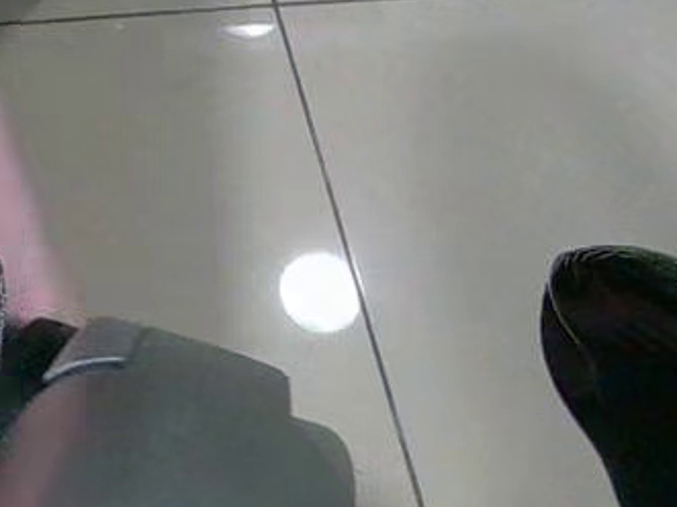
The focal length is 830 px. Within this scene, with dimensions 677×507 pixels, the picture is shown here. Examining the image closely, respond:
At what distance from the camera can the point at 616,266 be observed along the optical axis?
95 mm

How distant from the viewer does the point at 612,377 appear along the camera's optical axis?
3.71 inches

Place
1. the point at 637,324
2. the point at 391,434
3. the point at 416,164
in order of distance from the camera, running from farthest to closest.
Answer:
the point at 416,164 → the point at 391,434 → the point at 637,324

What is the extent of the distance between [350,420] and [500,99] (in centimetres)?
26.1

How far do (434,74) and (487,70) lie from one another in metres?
0.041

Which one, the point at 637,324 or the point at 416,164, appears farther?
the point at 416,164

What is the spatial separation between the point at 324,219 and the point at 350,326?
0.072 m

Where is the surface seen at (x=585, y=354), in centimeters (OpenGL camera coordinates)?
(2.8, -1.1, -10.0)

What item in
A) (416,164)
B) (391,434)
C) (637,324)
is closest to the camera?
(637,324)

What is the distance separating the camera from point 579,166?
58.7 cm

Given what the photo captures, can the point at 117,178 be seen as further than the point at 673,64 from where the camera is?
No

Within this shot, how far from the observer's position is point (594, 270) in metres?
0.097

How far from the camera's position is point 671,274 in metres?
0.089

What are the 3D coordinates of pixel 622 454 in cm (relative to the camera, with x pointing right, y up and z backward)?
(3.0, -2.1, -9.5)

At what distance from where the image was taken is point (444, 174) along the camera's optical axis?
562 millimetres

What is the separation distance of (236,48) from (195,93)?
50 millimetres

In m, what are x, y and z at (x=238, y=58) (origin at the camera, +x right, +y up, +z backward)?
(-0.071, 0.137, -0.572)

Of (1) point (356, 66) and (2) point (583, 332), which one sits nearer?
(2) point (583, 332)

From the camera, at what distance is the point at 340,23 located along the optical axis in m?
0.604

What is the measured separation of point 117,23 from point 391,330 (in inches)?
11.18

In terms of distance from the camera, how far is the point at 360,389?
485 millimetres

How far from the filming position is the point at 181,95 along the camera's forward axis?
1.795ft

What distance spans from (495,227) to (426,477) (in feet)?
0.552
